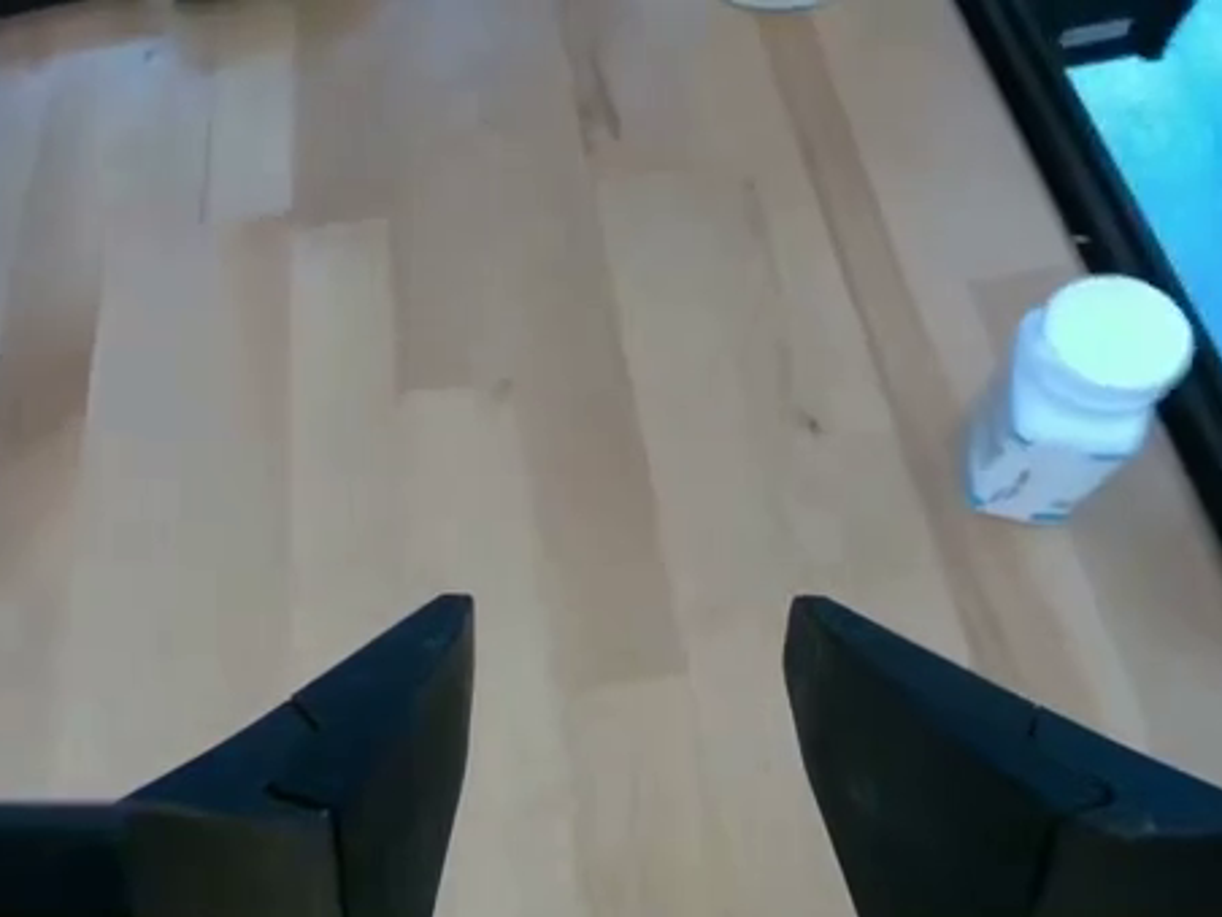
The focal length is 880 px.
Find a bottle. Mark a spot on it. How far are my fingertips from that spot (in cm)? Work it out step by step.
Where the fingertips would meet: pixel (632, 647), depth ≈ 11.0 cm
Bottle: pixel (1063, 415), depth ≈ 25.8 cm
Ahead = object depth - fingertip depth = 25.8 - 11.0 = 14.8 cm
Right of the fingertips ≈ 14.2 cm
Down from the fingertips ≈ -4.2 cm
Total distance = sqrt(ahead^2 + right^2 + down^2) = sqrt(14.8^2 + 14.2^2 + (-4.2)^2) = 20.9 cm
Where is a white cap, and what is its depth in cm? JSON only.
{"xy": [1112, 355], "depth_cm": 24.7}
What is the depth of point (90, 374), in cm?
38.2
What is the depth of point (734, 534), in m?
0.32
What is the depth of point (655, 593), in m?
0.31
